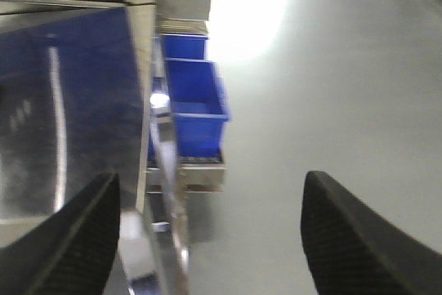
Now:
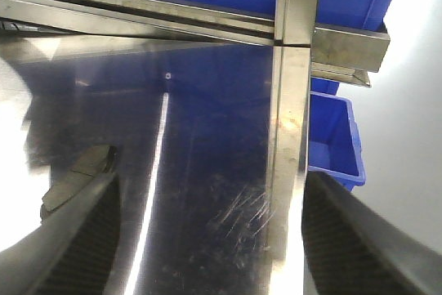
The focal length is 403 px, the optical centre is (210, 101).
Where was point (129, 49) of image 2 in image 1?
[0, 23]
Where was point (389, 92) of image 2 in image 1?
[252, 58]
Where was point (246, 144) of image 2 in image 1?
[104, 67]
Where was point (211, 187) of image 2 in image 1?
[79, 93]
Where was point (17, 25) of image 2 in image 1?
out of view
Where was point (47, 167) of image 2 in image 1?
out of view
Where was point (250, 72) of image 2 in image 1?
[106, 25]
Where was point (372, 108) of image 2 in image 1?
[240, 73]
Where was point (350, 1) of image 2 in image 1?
out of view
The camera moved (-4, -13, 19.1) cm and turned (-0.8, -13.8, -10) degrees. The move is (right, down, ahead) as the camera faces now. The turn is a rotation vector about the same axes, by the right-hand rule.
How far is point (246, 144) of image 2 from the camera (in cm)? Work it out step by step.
Match in image 1: (104, 67)
Lens distortion: small
Without the rotation = (104, 67) rotated by (0.8, 13.8, 10) degrees = (211, 53)
Shift in y = 53 − 144 = -91 px
Pixels from centre = 53 − 101 = -48 px
Depth = (focal length × move down − pixels from centre × move ahead) ÷ shift = (403 × (-13) − (-48) × 19.1) ÷ (-91) = (-5239 − (-916.8)) ÷ (-91) = -4322.2 ÷ (-91) = 47.5 cm
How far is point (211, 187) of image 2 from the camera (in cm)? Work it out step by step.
Match in image 1: (79, 93)
Lens distortion: small
Without the rotation = (79, 93) rotated by (0.8, 13.8, 10) degrees = (183, 74)
Shift in y = 74 − 187 = -113 px
Pixels from centre = 74 − 101 = -27 px
Depth = (focal length × move down − pixels from centre × move ahead) ÷ shift = (403 × (-13) − (-27) × 19.1) ÷ (-113) = (-5239 − (-515.7)) ÷ (-113) = -4723.3 ÷ (-113) = 41.8 cm
